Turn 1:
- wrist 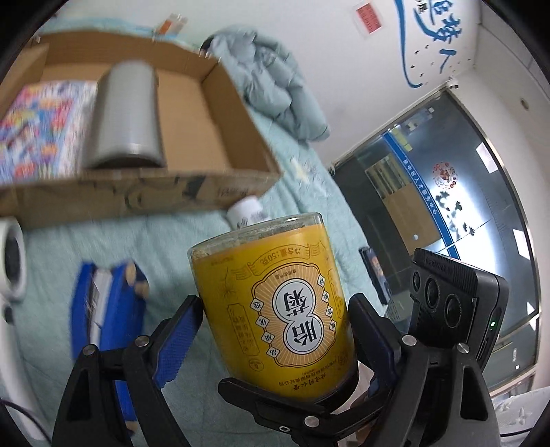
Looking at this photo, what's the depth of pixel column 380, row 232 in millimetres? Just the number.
2332
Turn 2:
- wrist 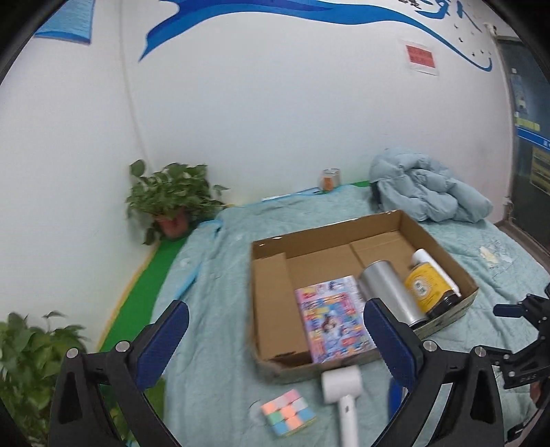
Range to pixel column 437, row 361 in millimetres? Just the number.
48
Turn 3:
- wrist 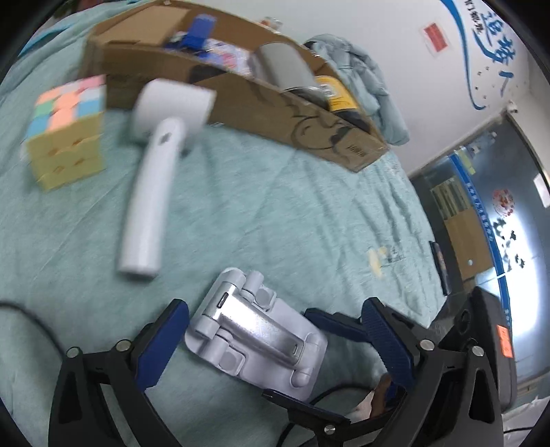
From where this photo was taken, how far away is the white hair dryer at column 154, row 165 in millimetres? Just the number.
120
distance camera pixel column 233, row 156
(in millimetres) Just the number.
203
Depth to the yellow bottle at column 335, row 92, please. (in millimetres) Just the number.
251
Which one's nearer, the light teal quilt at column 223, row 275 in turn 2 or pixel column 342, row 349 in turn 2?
pixel column 342, row 349 in turn 2
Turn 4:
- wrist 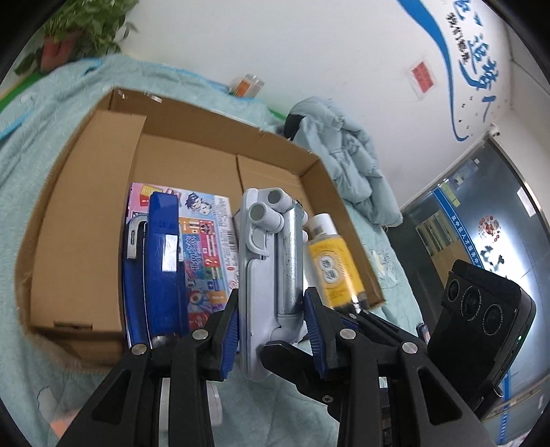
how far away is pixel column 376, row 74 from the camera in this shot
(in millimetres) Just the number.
745
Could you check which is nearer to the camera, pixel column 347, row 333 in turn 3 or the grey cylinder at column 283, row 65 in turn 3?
pixel column 347, row 333 in turn 3
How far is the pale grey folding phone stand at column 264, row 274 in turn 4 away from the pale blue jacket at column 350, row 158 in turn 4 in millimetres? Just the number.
573
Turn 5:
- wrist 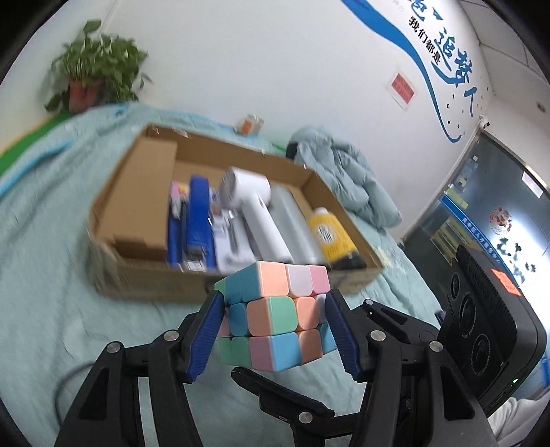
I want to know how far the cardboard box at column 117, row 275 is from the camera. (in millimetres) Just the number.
161
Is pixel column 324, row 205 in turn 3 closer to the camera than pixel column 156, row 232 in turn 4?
No.
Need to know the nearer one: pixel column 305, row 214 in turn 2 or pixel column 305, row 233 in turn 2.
pixel column 305, row 233 in turn 2
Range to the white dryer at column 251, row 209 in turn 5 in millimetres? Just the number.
280
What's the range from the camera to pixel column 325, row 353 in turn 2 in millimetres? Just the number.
306
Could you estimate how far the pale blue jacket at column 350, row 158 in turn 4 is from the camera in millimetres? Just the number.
569
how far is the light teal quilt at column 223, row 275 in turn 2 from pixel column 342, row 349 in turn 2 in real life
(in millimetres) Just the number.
396
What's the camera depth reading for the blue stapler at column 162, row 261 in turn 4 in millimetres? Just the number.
140
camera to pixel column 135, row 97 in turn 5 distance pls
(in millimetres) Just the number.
602
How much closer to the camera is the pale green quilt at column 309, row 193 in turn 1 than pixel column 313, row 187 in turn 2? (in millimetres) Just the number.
583
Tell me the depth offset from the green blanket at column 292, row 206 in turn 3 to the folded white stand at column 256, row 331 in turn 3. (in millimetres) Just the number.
-93
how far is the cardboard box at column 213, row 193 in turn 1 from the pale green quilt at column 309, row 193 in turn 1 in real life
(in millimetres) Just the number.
307
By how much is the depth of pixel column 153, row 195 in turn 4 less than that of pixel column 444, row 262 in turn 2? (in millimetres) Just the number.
221
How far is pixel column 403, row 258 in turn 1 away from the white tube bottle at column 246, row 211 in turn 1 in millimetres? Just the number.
2497
